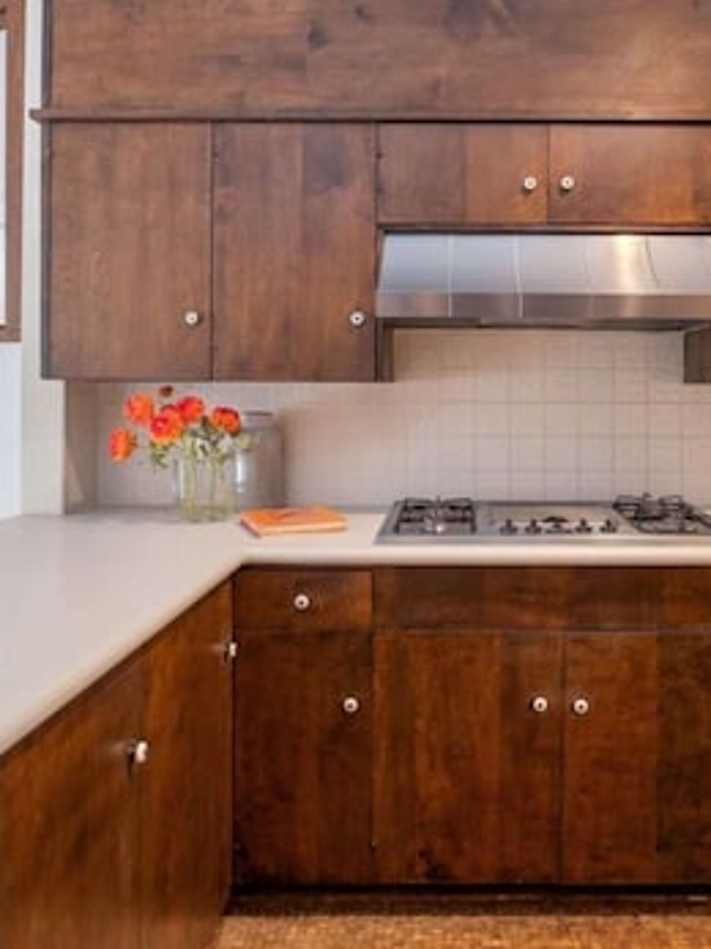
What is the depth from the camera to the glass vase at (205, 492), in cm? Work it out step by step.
Opposite edges: (205, 456), (205, 522)
Physical size across the view ≈ 19.3 cm
Apparent size = 522 − 456 = 66 px
Focal length ≈ 910 px
Depth = focal length × physical size ÷ apparent size = 910 × 19.3 ÷ 66 = 266.1 cm
